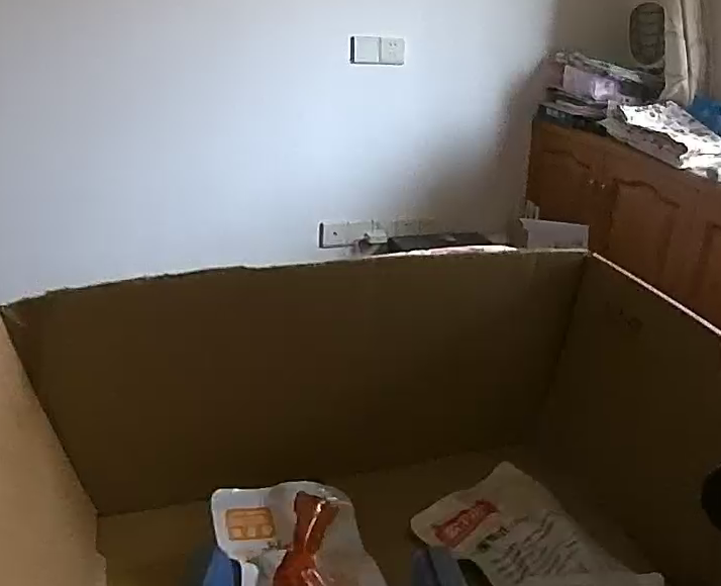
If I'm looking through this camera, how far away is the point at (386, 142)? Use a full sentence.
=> The distance between the lens and the point at (386, 142) is 77.2 in.
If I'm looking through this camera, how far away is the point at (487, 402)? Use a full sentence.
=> The distance between the lens and the point at (487, 402) is 13.4 in.
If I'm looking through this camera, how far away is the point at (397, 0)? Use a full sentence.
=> The distance between the lens and the point at (397, 0) is 70.0 in.
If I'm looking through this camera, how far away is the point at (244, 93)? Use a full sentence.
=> The distance between the lens and the point at (244, 93) is 68.7 in.
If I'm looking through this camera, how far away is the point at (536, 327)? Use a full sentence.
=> The distance between the lens and the point at (536, 327) is 13.1 in.
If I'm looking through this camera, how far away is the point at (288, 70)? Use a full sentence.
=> The distance between the lens and the point at (288, 70) is 69.4 in.
